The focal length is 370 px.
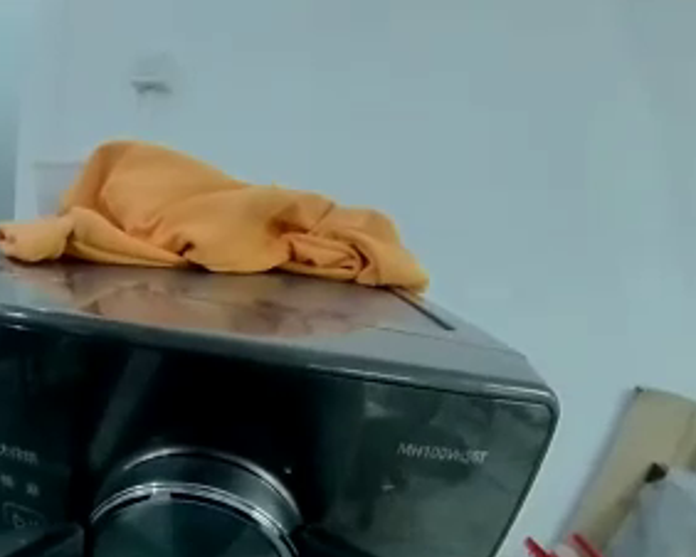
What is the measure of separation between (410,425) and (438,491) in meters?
0.025

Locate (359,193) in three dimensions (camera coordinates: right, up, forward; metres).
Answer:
(0.028, 0.183, 0.850)

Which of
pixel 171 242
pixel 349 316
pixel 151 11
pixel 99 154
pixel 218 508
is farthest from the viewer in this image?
pixel 151 11

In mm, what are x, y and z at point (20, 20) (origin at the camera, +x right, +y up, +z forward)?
(-1101, 1099, 958)

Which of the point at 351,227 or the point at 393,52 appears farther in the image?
the point at 393,52

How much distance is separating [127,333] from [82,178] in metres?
0.290

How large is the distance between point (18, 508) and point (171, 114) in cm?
89.6

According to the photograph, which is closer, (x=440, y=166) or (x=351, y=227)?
(x=351, y=227)

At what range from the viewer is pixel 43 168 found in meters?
0.312

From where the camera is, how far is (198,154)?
0.801 m

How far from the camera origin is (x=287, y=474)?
0.095m

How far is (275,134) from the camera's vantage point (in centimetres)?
81.6

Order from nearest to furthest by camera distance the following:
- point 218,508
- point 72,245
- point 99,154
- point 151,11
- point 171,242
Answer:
point 218,508
point 72,245
point 171,242
point 99,154
point 151,11

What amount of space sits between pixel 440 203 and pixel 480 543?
81.0cm

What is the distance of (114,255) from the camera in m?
0.196

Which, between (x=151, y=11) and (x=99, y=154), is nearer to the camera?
(x=99, y=154)

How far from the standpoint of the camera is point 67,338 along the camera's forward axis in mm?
79

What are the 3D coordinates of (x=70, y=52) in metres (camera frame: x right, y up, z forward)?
(-0.635, 0.631, 0.730)

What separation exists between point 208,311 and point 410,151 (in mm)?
810

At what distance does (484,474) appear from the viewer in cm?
11.0

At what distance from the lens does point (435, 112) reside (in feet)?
2.776

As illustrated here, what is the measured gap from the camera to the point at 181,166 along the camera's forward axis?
265 millimetres

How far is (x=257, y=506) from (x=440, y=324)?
109 mm
